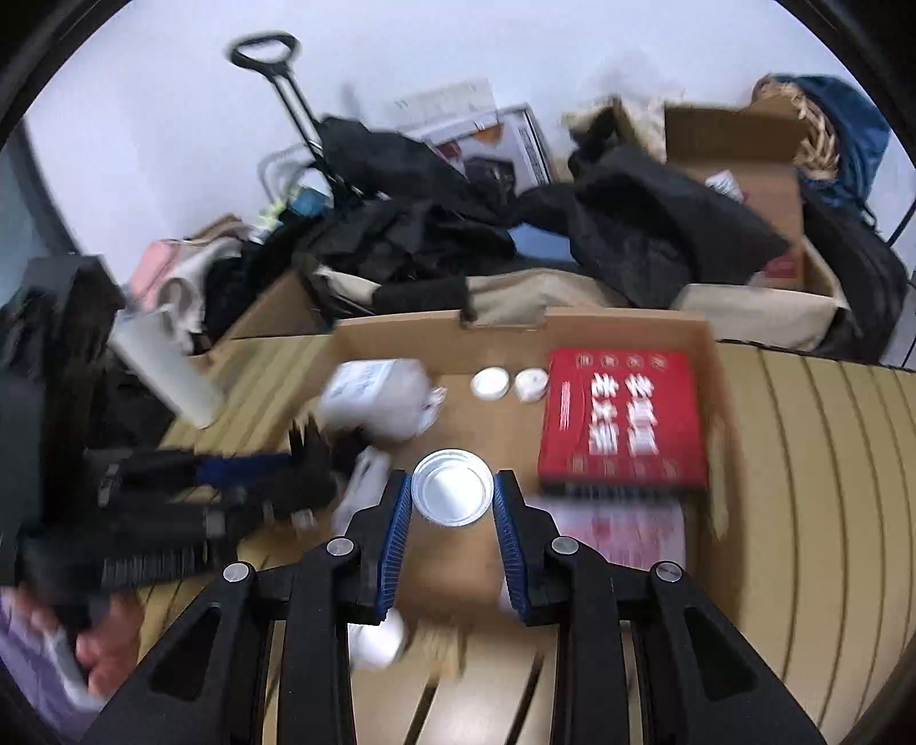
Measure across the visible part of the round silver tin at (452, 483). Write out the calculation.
Real size ≈ 2.7 cm
Edge pixels: (452, 449), (452, 527)
Size in the image = 527 − 449 = 78 px
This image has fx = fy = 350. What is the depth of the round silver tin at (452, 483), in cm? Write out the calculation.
Depth = focal length × real size / size in the image = 350 × 2.7 / 78 = 12.1 cm
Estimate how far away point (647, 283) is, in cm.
27.0
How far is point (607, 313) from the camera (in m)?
0.223
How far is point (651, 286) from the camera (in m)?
0.269
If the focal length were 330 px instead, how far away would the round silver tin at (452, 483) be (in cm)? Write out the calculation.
Depth = focal length × real size / size in the image = 330 × 2.7 / 78 = 11.4 cm
